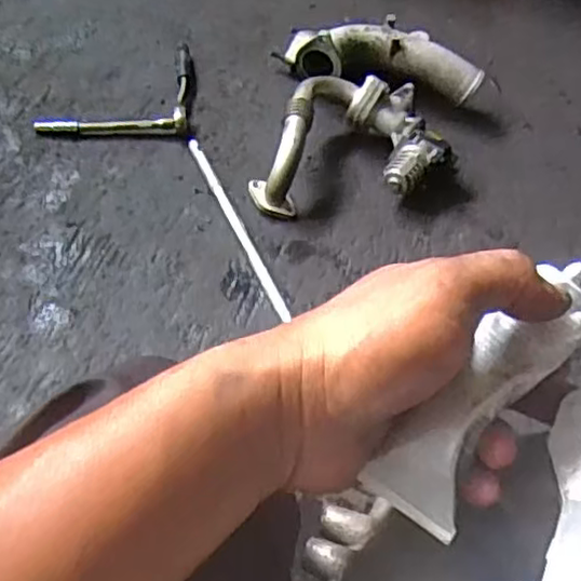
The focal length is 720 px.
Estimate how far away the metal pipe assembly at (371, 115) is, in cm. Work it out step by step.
Opposite edges: (254, 203), (485, 74)
Real span across the view ≈ 38.9 cm
Span in the image = √((485 − 254)² + (203 − 74)²) = 265 px
Depth = focal length × real span ÷ span in the image = 720 × 38.9 ÷ 265 = 105.7 cm
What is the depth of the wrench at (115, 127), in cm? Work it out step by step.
Opposite edges: (36, 132), (190, 52)
Real span across the view ≈ 26.6 cm
Span in the image = √((190 − 36)² + (132 − 52)²) = 174 px
Depth = focal length × real span ÷ span in the image = 720 × 26.6 ÷ 174 = 110.1 cm
